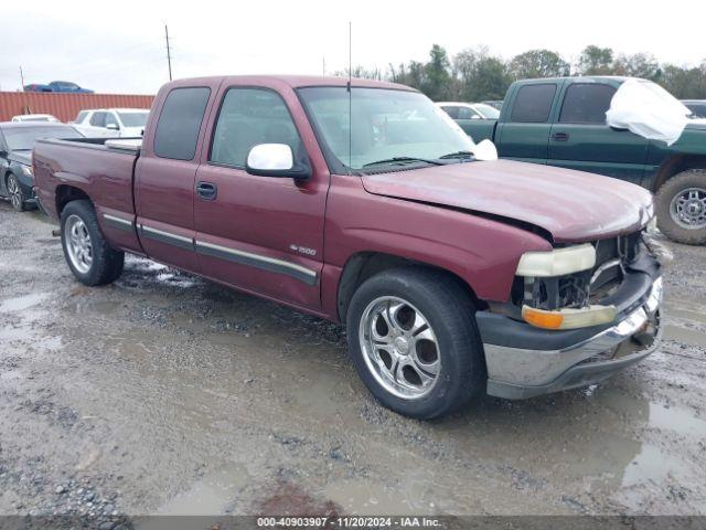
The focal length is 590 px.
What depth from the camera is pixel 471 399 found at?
3.06m

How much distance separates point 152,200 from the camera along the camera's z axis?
14.9ft

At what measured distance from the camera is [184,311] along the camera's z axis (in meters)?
4.98

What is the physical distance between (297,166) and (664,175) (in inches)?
220

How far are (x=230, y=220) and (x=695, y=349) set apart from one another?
3.33 metres

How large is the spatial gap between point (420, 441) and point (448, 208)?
47.7 inches

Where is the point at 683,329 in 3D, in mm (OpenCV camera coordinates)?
(2495, 487, 4430)

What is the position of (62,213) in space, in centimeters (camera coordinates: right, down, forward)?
(-286, -50, 577)

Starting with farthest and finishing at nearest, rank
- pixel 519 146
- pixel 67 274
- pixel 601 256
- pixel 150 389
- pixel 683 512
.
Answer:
1. pixel 519 146
2. pixel 67 274
3. pixel 150 389
4. pixel 601 256
5. pixel 683 512

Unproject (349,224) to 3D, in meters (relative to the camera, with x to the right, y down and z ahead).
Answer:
(-0.02, -0.22, 3.25)

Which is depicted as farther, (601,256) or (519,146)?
(519,146)

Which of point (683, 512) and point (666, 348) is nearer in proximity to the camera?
point (683, 512)

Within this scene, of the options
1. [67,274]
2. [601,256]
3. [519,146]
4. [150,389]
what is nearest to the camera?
[601,256]

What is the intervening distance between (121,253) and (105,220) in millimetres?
518

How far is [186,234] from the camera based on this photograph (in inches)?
170

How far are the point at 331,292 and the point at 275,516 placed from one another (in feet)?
4.38

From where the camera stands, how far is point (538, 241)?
2613 mm

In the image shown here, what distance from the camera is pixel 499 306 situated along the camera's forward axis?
9.16 feet

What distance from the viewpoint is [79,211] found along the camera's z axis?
216 inches

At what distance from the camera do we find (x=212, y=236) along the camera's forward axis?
13.6 ft

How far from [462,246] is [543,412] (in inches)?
47.2

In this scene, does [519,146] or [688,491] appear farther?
[519,146]

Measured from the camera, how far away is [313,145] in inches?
137
